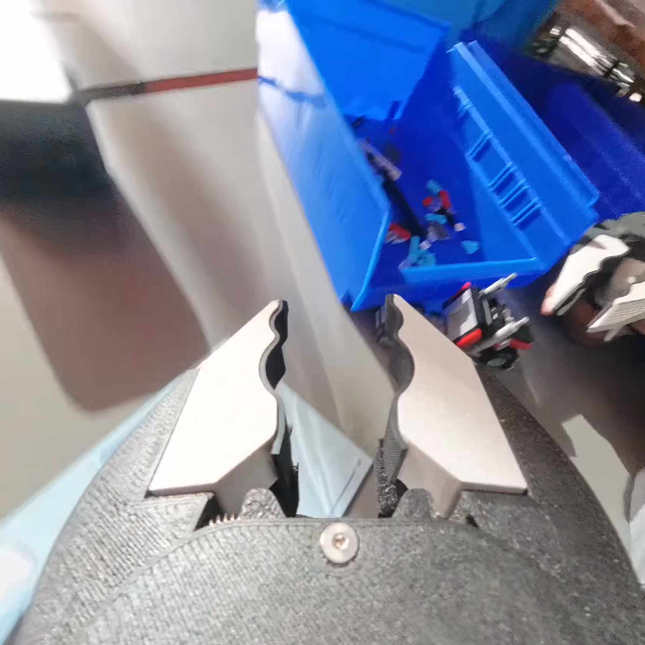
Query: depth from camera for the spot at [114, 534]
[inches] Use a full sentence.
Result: The distance between the lens and the spot at [114, 534] is 2.2 in.
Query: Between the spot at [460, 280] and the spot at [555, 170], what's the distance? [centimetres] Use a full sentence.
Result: A straight line from the spot at [460, 280] to the spot at [555, 170] would be 14.1 cm long.
